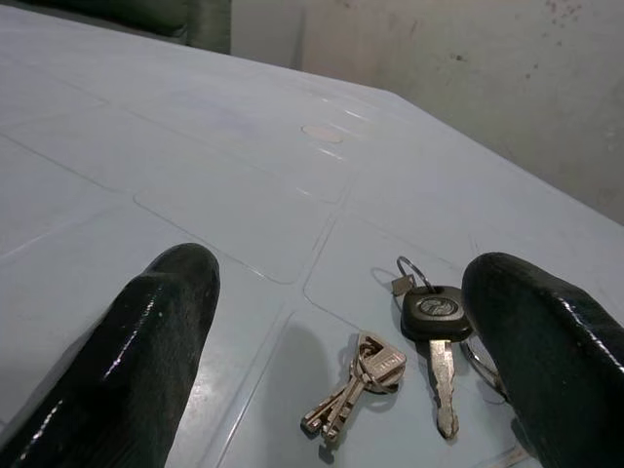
I want to know how far the spot at column 156, row 91 is from the car key near column 436, row 317. No need to be exact. Spell it out. thirty-seven centimetres
I want to know how far the spot at column 405, row 235 is from the spot at column 341, row 433. No need to be exact. Spell it out. sixteen centimetres
I want to know how far the spot at column 262, row 406 is from the spot at column 79, row 164. No need to be exact. Spell it out. nineteen centimetres
I want to know how far the spot at column 187, row 179 is from the spot at column 505, row 371. No need to be exact. Spell it out. twenty-two centimetres
How far away from the viewer does the car key near column 436, row 317 sit? No need to be exact. Spell it out. nineteen centimetres
How much depth separates the spot at column 79, row 164 from the spot at column 156, row 91? No need to be exact. Spell it out. eighteen centimetres
